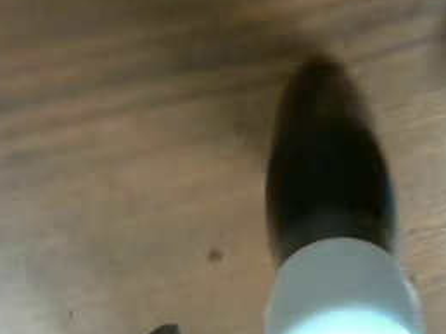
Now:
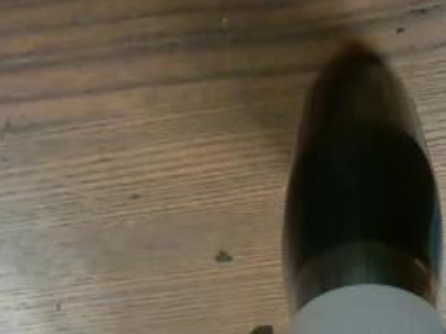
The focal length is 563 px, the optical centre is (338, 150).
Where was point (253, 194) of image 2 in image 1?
[236, 197]
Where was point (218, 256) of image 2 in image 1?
[211, 255]
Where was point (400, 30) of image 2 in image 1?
[351, 41]
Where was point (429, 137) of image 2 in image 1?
[385, 132]
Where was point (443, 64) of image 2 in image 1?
[389, 68]
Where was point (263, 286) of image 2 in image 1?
[253, 278]
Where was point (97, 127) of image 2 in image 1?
[94, 149]
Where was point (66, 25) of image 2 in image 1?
[60, 62]
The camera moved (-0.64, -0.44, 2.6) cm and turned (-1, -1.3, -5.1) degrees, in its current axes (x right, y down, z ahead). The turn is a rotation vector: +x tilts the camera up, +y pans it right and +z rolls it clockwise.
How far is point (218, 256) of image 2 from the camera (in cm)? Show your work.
In image 1: (211, 255)
Lens distortion: small
Corrected for the turn = (211, 255) rotated by (1, 1.3, 5.1) degrees = (216, 233)
Parallax in y = 233 − 256 = -23 px
Pixels from centre = 233 − 150 = 83 px
Depth = (focal length × move down − pixels from centre × move ahead) / parallax = (563 × (-0.44) − 83 × 2.6) / (-23) = (-247.72 − 215.8) / (-23) = -463.52 / (-23) = 20.2 cm
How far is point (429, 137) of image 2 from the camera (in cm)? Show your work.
In image 1: (385, 132)
Lens distortion: small
Corrected for the turn = (385, 132) rotated by (1, 1.3, 5.1) degrees = (400, 127)
Parallax in x = 400 − 429 = -29 px
Pixels from centre = 400 − 338 = 62 px
Depth = (focal length × move right − pixels from centre × move ahead) / parallax = (563 × (-0.64) − 62 × 2.6) / (-29) = (-360.32 − 161.2) / (-29) = -521.52 / (-29) = 18.0 cm
